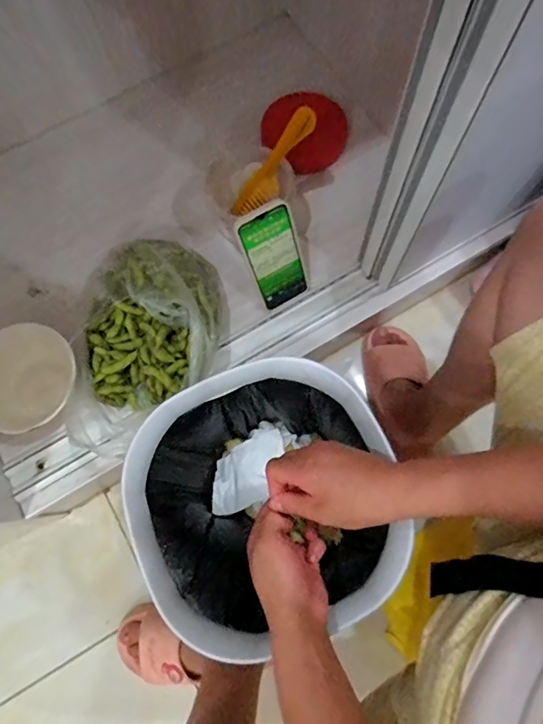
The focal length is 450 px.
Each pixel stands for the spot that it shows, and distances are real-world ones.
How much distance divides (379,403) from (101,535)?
0.504 m

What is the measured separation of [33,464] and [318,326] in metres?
0.465

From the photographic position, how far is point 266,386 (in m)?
0.514

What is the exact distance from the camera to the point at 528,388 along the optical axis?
0.404 metres

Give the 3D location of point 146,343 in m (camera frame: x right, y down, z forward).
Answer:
(-0.175, -0.025, 0.623)

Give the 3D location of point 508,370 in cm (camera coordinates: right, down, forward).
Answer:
(22.4, 0.8, 42.1)

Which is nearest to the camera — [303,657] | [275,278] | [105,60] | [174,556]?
[303,657]

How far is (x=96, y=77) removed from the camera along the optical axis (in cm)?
74.5

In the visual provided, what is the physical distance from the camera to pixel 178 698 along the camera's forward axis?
0.666m

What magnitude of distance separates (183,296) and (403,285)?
0.332 meters

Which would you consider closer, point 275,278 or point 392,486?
point 392,486

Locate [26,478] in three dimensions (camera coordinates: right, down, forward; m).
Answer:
(-0.351, 0.168, 0.641)

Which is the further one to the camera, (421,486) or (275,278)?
(275,278)

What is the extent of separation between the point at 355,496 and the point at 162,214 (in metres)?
0.564

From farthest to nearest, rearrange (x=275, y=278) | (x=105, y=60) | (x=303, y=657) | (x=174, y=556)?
(x=105, y=60) > (x=275, y=278) > (x=174, y=556) > (x=303, y=657)

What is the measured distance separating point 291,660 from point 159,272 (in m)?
0.489

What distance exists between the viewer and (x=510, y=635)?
0.310 meters

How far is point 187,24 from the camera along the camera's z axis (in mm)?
754

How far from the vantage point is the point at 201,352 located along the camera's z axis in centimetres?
56.5

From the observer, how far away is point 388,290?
672mm

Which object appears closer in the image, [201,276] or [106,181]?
[201,276]

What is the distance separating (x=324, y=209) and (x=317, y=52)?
0.972 ft

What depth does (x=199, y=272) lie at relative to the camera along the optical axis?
653 millimetres
